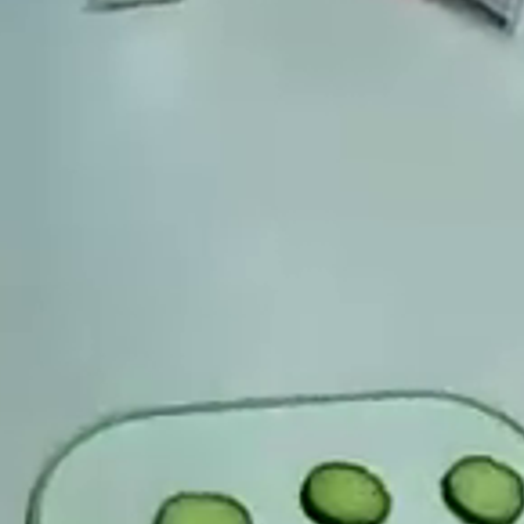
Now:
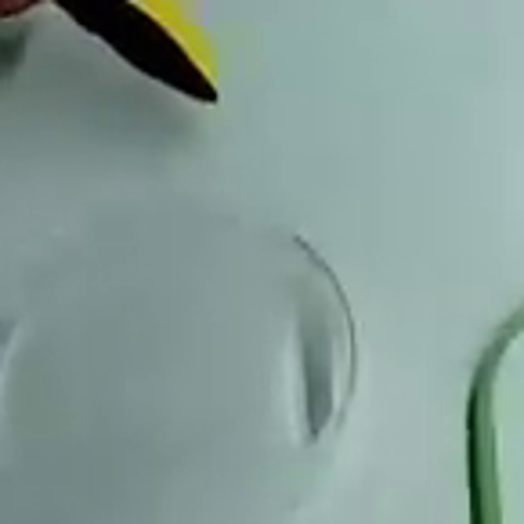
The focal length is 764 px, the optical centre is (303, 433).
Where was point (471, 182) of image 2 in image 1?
[44, 351]
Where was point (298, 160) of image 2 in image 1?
out of view
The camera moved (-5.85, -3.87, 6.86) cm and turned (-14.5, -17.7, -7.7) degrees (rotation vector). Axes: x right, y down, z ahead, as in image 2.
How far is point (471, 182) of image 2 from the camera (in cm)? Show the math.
Same point in image 1: (44, 351)
Lens distortion: too large to triangulate
Depth by eye ≈ 24.2 cm
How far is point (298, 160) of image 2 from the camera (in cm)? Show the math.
Same point in image 1: out of view, so can't triangulate
Depth by eye ≈ 24.8 cm
